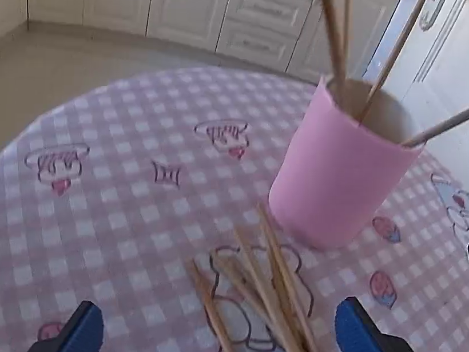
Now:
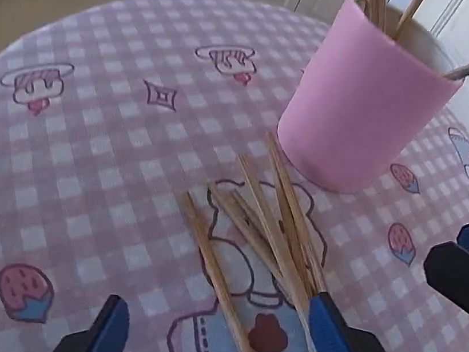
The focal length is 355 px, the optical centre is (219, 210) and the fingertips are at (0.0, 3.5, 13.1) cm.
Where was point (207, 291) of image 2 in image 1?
[212, 340]
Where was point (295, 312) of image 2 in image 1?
out of view
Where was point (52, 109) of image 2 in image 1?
[73, 189]
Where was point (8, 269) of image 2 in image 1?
[46, 326]
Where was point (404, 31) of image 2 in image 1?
[373, 103]
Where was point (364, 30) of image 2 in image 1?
[332, 113]
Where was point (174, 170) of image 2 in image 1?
[181, 241]
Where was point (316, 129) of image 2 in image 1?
[300, 198]
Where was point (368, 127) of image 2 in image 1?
[342, 196]
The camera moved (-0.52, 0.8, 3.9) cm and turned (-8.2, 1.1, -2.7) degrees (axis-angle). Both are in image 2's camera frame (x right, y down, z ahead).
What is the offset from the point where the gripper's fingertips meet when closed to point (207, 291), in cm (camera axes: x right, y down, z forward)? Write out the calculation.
Same point in image 1: (212, 340)
Lens distortion: small
With the camera's turn undone = (212, 340) rotated by (8.2, -1.1, 2.7) degrees = (201, 284)
Parallax in y = 284 - 291 = -7 px, too small to triangulate
Estimated depth ~ 16.8 cm
Right of the camera = (x - centre x) * depth / focal length = (207 - 219) * 16.8 / 355 = -0.6 cm
Down from the camera = (y - centre y) * depth / focal length = (291 - 210) * 16.8 / 355 = 3.8 cm
From the fingertips = (right, down, depth) - fingertips = (-0.6, 3.8, 16.8) - (0.0, 3.5, 13.1) = (-0.6, 0.3, 3.7) cm
Is that point where the fingertips would close? no
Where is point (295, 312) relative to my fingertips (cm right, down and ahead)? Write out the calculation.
Same point in image 1: out of view, so can't triangulate
Estimated depth ~ 17.5 cm
Right of the camera ~ 3.9 cm
Down from the camera ~ 5.3 cm
From the fingertips = (right, down, depth) - fingertips = (3.9, 5.3, 17.5) - (0.0, 3.5, 13.1) = (3.9, 1.8, 4.4) cm
Is that point where the fingertips would close? no
